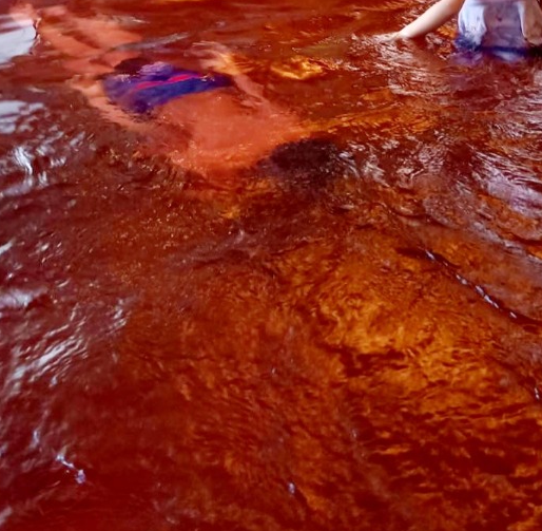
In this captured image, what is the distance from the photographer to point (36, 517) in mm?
1552

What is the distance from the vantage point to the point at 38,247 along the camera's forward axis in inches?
91.3

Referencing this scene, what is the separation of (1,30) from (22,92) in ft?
3.11

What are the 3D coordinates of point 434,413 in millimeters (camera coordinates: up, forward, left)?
(-350, 1842, -388)

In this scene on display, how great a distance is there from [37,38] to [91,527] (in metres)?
3.03

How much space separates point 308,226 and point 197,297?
52 cm

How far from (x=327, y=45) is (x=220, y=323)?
238 centimetres

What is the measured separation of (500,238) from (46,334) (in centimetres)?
143

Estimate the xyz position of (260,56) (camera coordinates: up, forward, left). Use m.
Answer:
(1.05, 3.81, 0.05)

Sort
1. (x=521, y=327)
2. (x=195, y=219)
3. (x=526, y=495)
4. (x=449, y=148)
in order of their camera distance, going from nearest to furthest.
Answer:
(x=526, y=495)
(x=521, y=327)
(x=195, y=219)
(x=449, y=148)

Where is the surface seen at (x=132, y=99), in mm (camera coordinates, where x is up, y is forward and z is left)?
(718, 3255, 601)

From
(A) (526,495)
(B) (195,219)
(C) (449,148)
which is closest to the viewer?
(A) (526,495)

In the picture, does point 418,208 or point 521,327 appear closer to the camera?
point 521,327

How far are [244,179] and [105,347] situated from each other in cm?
97

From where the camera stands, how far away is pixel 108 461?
1.68 metres

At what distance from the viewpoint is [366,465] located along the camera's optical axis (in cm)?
170

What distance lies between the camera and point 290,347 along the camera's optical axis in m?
2.01

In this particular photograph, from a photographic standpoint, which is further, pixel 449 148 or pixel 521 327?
pixel 449 148

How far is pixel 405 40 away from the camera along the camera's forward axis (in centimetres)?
406

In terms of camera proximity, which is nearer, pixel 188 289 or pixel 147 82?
pixel 188 289

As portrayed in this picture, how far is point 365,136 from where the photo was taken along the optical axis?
3058 mm

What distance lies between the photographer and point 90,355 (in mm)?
1937

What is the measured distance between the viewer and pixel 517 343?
2050mm
